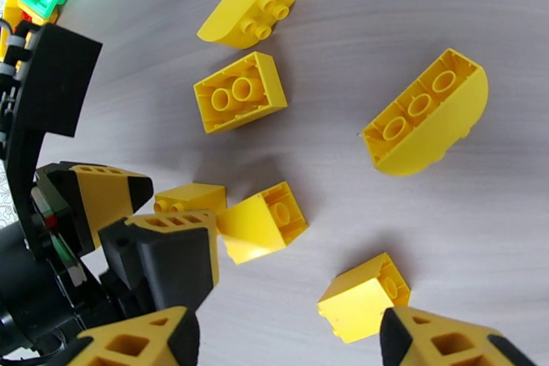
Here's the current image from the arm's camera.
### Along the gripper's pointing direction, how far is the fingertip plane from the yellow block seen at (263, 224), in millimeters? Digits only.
75

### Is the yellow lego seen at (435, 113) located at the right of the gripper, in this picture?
yes

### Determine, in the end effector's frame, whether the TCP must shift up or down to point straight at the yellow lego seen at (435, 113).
up

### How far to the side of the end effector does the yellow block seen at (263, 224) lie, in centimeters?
left by 1.9

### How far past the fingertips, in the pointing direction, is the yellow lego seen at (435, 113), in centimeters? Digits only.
5.6

